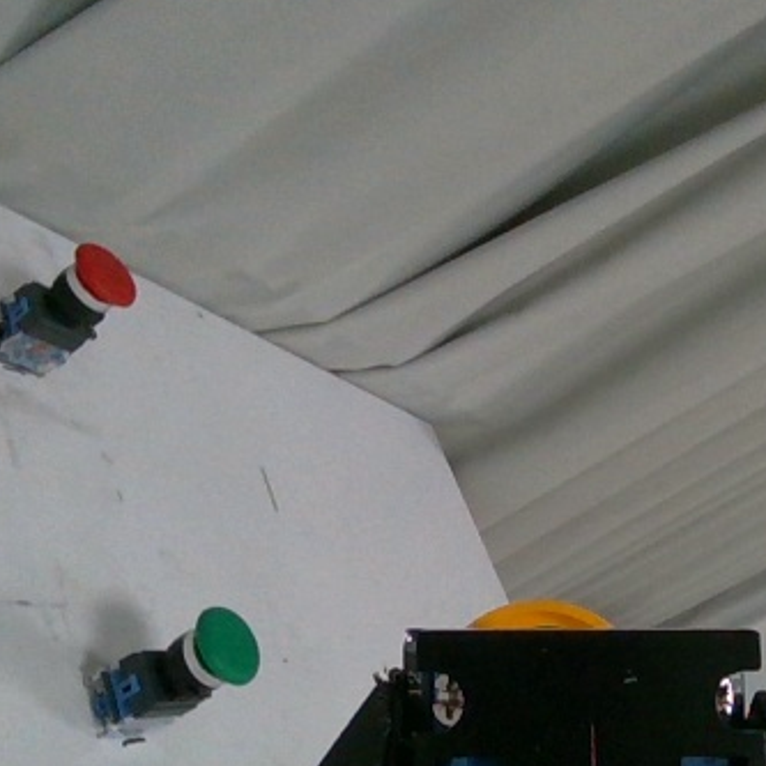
Should the green button located at (226, 642) be moved right or left so that it lands in the horizontal middle of the photo? Answer in JSON.
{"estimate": "right"}

Camera stays still; the red-capped button located at (102, 272) moves. Right or left to be horizontally centred? Answer in JSON.
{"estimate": "right"}

If the green button located at (226, 642) is your reference, is the red-capped button located at (102, 272) up or down in this image? Answer in JSON.
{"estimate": "up"}

